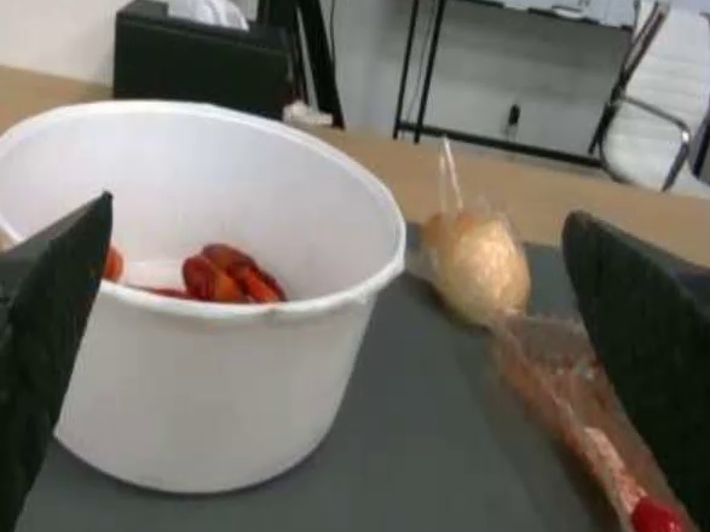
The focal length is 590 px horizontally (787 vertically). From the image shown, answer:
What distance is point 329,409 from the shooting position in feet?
1.02

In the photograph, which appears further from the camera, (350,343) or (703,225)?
(703,225)

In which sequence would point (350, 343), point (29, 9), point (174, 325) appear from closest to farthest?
1. point (174, 325)
2. point (350, 343)
3. point (29, 9)

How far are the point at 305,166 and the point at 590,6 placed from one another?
117.61 inches

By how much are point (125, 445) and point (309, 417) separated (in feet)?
0.29

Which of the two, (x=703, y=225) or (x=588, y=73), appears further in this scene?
(x=588, y=73)

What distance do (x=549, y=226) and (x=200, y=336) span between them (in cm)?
54.3

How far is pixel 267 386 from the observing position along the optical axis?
0.845ft

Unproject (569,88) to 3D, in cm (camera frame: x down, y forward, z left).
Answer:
(-73.2, 332.2, -115.9)

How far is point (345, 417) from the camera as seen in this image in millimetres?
352

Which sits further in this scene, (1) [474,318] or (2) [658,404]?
(1) [474,318]

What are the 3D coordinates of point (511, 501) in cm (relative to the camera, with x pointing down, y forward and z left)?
(9.6, 33.6, -8.4)

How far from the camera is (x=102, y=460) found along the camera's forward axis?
0.27 meters

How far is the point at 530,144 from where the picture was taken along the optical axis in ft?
11.09

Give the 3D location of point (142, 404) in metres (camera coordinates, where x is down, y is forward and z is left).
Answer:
(0.045, 0.247, 0.092)

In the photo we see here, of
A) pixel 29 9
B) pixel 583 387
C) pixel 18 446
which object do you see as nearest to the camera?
pixel 18 446

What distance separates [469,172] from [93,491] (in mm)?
615

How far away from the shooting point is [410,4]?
298.7 centimetres

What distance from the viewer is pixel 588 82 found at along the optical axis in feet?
10.92

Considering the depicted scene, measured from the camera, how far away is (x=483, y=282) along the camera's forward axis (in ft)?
1.50

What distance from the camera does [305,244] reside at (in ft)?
1.30

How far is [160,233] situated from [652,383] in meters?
0.36

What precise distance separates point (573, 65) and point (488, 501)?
10.744ft
